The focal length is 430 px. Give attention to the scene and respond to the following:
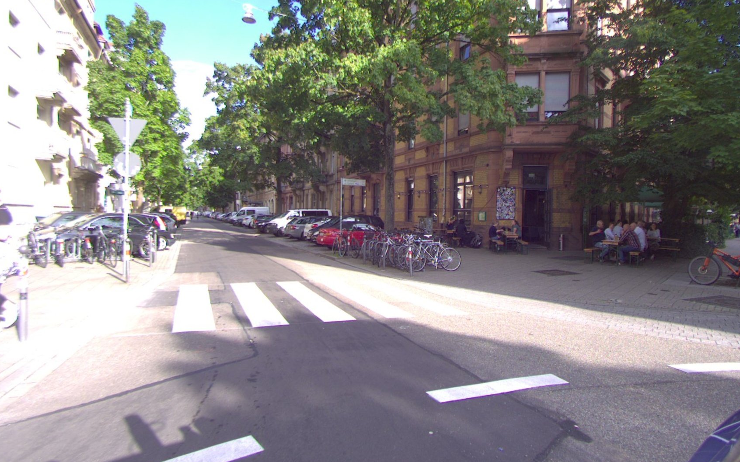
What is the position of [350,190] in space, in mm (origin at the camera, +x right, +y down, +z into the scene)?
(-1611, -3325, 36796)

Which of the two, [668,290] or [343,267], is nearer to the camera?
[668,290]

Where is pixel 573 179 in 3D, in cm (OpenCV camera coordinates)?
(890, -217, 1885)

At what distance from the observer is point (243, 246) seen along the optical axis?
68.0 ft

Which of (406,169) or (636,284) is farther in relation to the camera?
(406,169)

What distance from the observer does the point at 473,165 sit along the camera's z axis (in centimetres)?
2072

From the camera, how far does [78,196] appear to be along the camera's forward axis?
3215cm

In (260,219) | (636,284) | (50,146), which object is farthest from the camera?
(260,219)

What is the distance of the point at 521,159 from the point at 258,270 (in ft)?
42.4

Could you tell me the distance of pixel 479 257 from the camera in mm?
15720

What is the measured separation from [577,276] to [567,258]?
4.55 m

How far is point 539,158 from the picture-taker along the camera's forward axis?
18946 millimetres

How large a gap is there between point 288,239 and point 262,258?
13.2 m

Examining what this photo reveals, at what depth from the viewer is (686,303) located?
307 inches

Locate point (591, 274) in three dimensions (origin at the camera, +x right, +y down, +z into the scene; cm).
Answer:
(575, 109, 1120)

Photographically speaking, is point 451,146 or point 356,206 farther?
point 356,206

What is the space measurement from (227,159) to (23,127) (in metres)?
13.3

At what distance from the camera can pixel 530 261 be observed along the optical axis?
47.5 feet

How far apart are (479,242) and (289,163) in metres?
21.3

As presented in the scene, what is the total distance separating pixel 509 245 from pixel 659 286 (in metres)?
9.77

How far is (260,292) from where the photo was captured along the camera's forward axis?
27.6 ft

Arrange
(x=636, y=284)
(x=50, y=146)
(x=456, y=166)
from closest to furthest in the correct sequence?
(x=636, y=284) < (x=456, y=166) < (x=50, y=146)

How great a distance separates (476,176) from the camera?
20585 mm
